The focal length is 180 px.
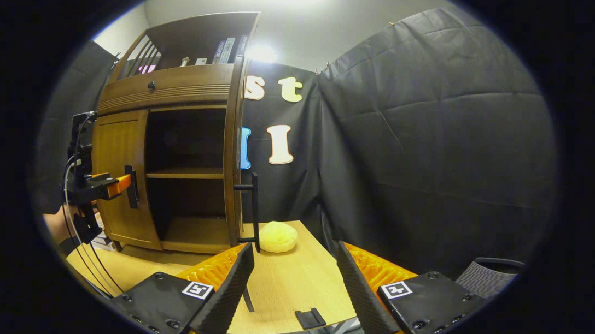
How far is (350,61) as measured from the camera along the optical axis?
96.8 centimetres

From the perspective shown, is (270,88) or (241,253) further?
(270,88)

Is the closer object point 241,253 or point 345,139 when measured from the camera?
point 241,253

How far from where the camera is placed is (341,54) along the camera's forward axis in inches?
47.12

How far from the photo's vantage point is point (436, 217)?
47.1cm

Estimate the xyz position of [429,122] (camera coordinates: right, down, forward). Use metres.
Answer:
(0.496, -0.195, 0.509)

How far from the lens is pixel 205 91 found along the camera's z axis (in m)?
0.417

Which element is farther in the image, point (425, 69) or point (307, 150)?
point (307, 150)

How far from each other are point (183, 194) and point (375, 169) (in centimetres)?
97.7

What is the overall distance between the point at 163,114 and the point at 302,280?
77.9 cm

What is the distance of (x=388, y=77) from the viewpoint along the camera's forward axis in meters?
0.677

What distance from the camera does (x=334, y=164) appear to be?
1.107 metres

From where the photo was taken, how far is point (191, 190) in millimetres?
780

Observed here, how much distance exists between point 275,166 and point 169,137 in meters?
0.819

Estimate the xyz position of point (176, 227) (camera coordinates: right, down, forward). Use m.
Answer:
(-0.521, 0.291, 0.583)

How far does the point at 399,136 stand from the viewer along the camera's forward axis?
0.650 metres

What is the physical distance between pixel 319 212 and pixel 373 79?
1.058m

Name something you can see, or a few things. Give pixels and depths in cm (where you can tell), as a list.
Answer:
- wooden table (295,281): 46.4 cm
- cabinet (174,135): 70.2 cm
- small dark clip (310,318)
